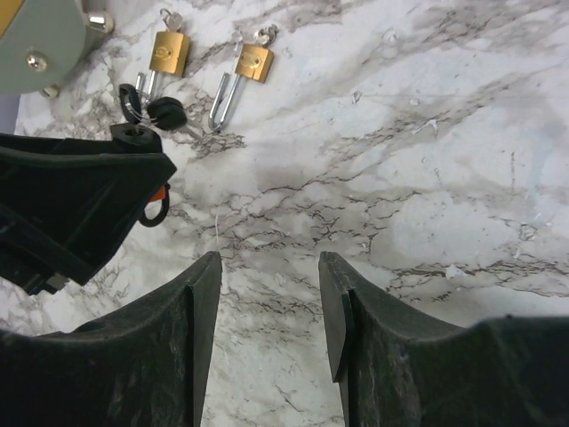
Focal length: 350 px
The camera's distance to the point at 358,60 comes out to 24.9 centimeters.
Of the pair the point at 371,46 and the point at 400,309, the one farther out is the point at 371,46.
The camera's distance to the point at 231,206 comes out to 30.4 centimeters.
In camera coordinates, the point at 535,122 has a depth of 18.7 centimeters.
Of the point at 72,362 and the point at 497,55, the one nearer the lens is the point at 72,362.
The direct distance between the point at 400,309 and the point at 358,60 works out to 21.4 centimeters.
